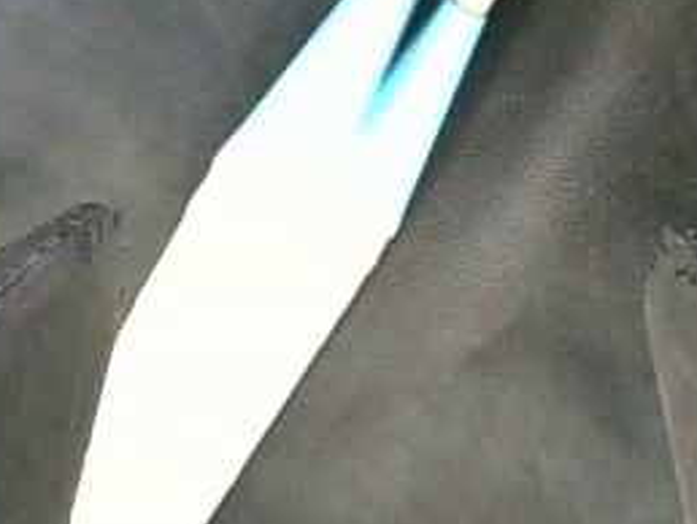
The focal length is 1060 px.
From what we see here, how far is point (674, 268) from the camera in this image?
13.8cm

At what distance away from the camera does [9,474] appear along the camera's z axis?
11.6 centimetres

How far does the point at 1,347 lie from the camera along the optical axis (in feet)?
0.362

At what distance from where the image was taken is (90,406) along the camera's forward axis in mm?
145
